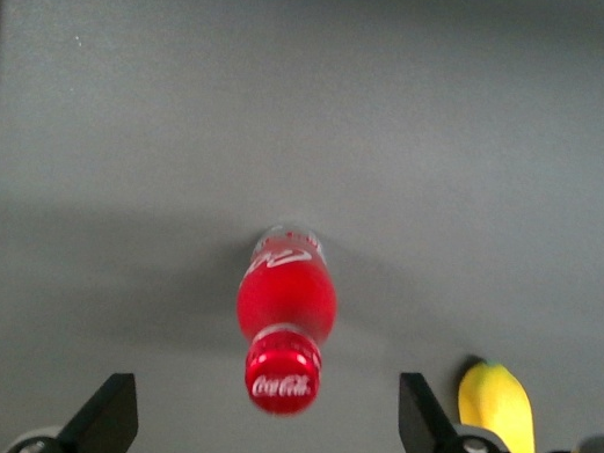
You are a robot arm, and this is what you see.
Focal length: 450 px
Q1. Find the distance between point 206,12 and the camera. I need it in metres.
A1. Close to 0.300 metres.

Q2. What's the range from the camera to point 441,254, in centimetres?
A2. I'd estimate 33.2 centimetres.

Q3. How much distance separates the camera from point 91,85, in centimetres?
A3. It's roughly 30.6 centimetres from the lens.

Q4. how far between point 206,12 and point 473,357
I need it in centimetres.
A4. My estimate is 31.9 centimetres.

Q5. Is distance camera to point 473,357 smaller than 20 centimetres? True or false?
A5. false

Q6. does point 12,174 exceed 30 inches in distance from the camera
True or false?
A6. false

